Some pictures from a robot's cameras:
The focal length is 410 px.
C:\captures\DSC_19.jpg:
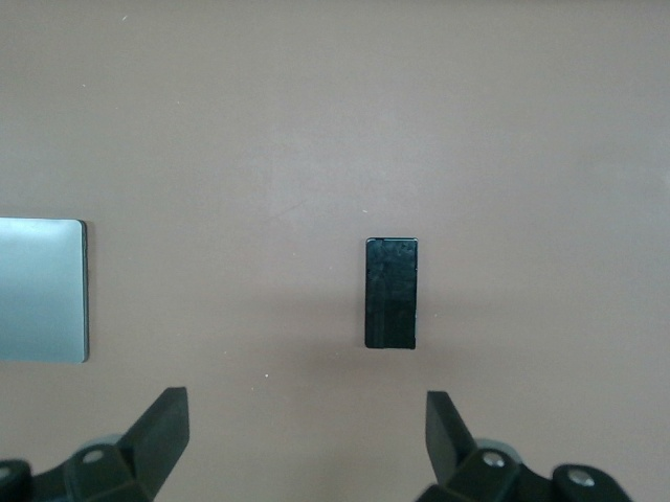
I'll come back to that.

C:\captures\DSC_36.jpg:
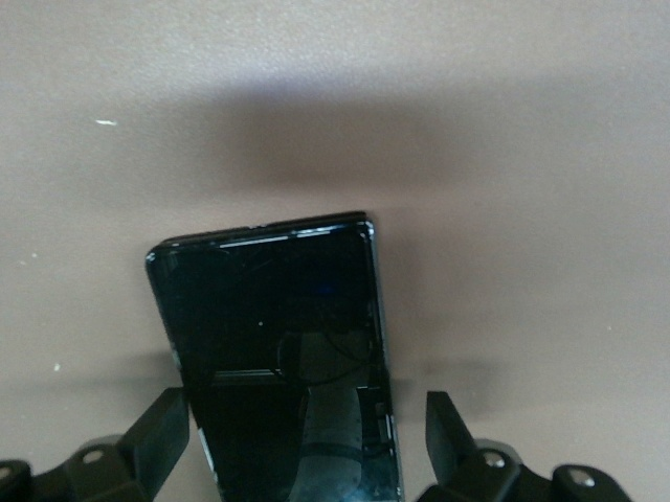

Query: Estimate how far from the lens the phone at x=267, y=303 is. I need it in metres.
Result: Roughly 0.131 m
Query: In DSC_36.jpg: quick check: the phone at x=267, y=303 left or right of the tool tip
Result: Left
